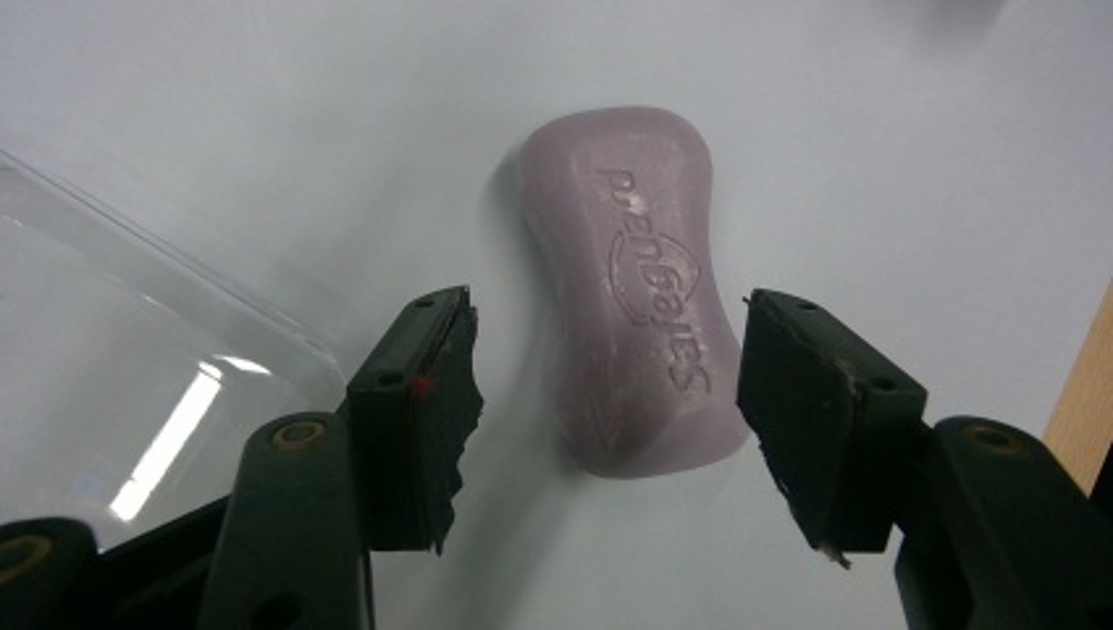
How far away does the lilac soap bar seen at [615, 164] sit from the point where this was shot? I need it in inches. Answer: Maybe 5.4 in.
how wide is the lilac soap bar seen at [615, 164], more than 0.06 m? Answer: no
